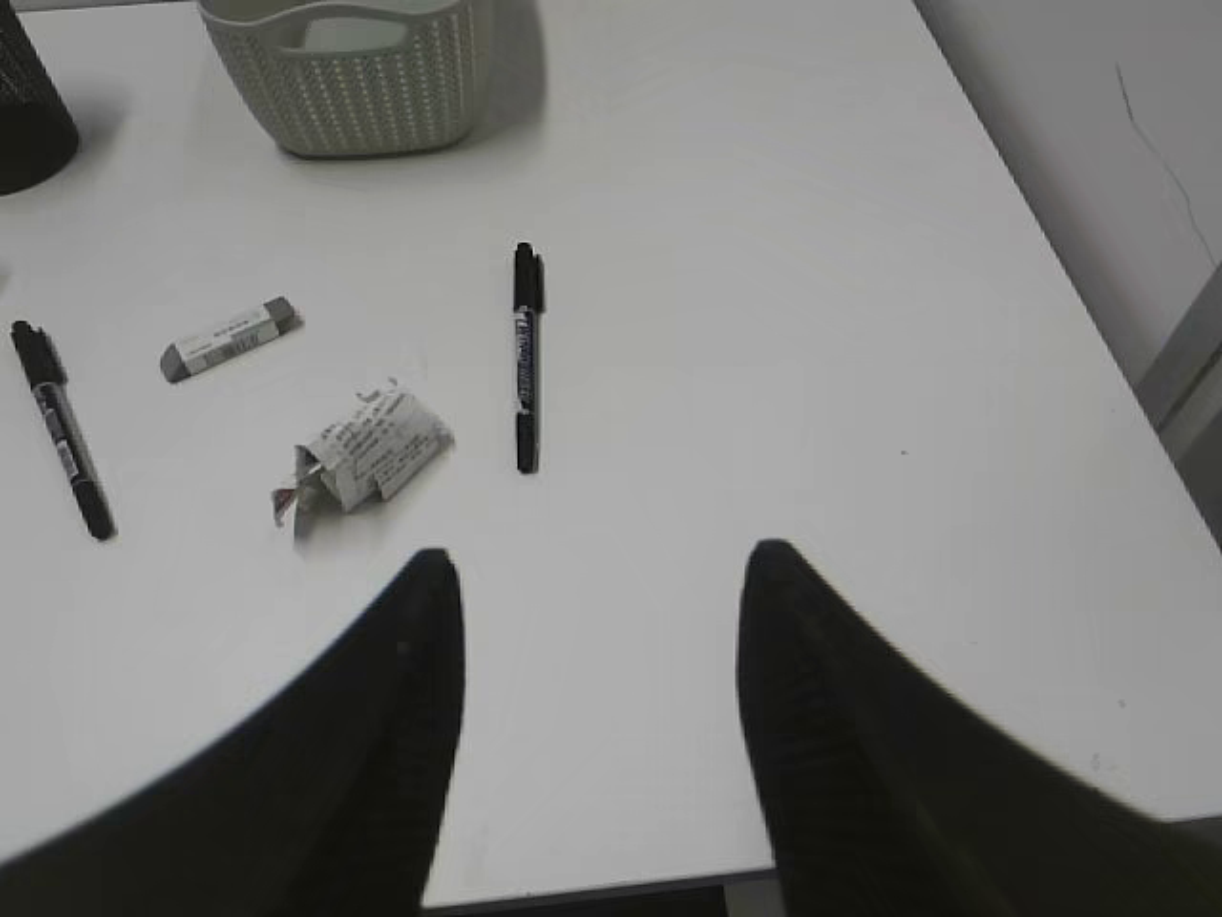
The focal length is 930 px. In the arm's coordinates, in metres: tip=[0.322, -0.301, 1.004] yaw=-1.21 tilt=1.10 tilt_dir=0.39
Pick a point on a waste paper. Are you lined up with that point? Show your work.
Waste paper: pixel (363, 451)
Going straight down, the gripper lands: below the image
Error right in the image ≈ -0.101 m
Error up in the image ≈ 0.169 m
Image right, in the arm's axes = (cos(yaw), sin(yaw)) = (cos(-1.21), sin(-1.21)) = (0.353, -0.936)
Image up, in the arm's axes = (-sin(yaw), cos(yaw)) = (0.936, 0.353)
Move = error right · image right + error up · image up = -0.101 · (0.353, -0.936) + 0.169 · (0.936, 0.353) = (0.123, 0.154) m
Target = tip + move = (0.322, -0.301) + (0.123, 0.154) = (0.445, -0.147) m
Distance to move = √(0.123² + 0.154²) = 0.197 m
Lined up (within 0.02 m)? 0.197 ≥ 0.02, so no
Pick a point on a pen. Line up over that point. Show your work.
Pen: pixel (526, 354)
Going straight down, the gripper lands: below the image
Error right in the image ≈ -0.042 m
Error up in the image ≈ 0.242 m
Image right, in the arm's axes = (cos(yaw), sin(yaw)) = (cos(-1.21), sin(-1.21)) = (0.353, -0.936)
Image up, in the arm's axes = (-sin(yaw), cos(yaw)) = (0.936, 0.353)
Move = error right · image right + error up · image up = -0.042 · (0.353, -0.936) + 0.242 · (0.936, 0.353) = (0.212, 0.125) m
Target = tip + move = (0.322, -0.301) + (0.212, 0.125) = (0.534, -0.176) m
Distance to move = √(0.212² + 0.125²) = 0.246 m
Already lined up (within 0.02 m)? 0.246 ≥ 0.02, so no
